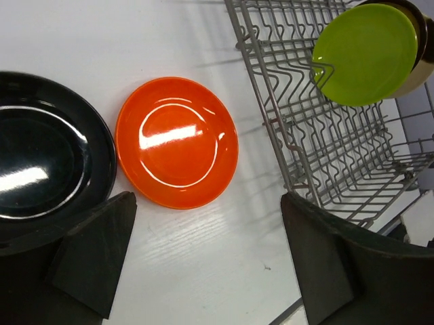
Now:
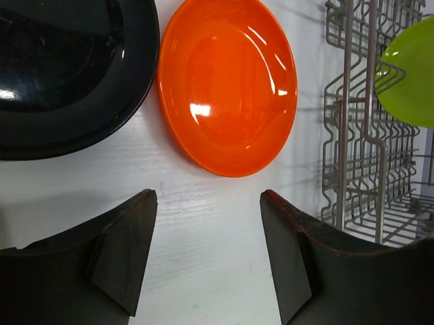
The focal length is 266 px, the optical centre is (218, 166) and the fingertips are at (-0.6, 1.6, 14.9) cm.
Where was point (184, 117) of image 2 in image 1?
[148, 179]
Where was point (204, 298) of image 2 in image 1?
[210, 298]
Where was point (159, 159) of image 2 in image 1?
[141, 212]
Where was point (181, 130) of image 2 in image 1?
[148, 189]
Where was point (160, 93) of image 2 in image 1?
[123, 169]
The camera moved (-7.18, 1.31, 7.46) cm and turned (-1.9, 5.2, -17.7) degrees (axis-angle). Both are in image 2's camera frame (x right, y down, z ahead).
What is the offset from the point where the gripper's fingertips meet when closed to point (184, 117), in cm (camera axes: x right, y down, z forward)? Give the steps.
In image 1: (148, 179)
Lens distortion: small
Without the rotation = (148, 179) rotated by (1.9, -5.2, 17.7) degrees = (123, 144)
Disparity in x = 123 − 184 = -61 px
Pixels from centre = 123 − 218 = -95 px
Depth = (focal length × move right − pixels from centre × move ahead) ÷ disparity = (266 × (-7.18) − (-95) × 7.46) ÷ (-61) = (-1909.88 − (-708.7)) ÷ (-61) = -1201.18 ÷ (-61) = 19.7 cm
Right of the camera = (x − centre x) × depth ÷ focal length = (184 − 218) × 19.7 ÷ 266 = -2.5 cm
Down from the camera = (y − centre y) × depth ÷ focal length = (117 − 166) × 19.7 ÷ 266 = -3.6 cm
From the fingertips = (right, down, depth) − fingertips = (-2.5, -3.6, 19.7) − (-0.6, 1.6, 14.9) = (-1.9, -5.2, 4.8) cm
Between the fingers? no
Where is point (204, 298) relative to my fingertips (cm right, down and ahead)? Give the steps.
In image 1: (210, 298)
Lens distortion: small
Without the rotation = (210, 298) rotated by (1.9, -5.2, 17.7) degrees = (148, 277)
Disparity in x = 148 − 204 = -56 px
Pixels from centre = 148 − 218 = -70 px
Depth = (focal length × move right − pixels from centre × move ahead) ÷ disparity = (266 × (-7.18) − (-70) × 7.46) ÷ (-56) = (-1909.88 − (-522.2)) ÷ (-56) = -1387.68 ÷ (-56) = 24.8 cm
Right of the camera = (x − centre x) × depth ÷ focal length = (204 − 218) × 24.8 ÷ 266 = -1.3 cm
Down from the camera = (y − centre y) × depth ÷ focal length = (298 − 166) × 24.8 ÷ 266 = 12.3 cm
From the fingertips = (right, down, depth) − fingertips = (-1.3, 12.3, 24.8) − (-0.6, 1.6, 14.9) = (-0.7, 10.7, 9.9) cm
Between the fingers? no
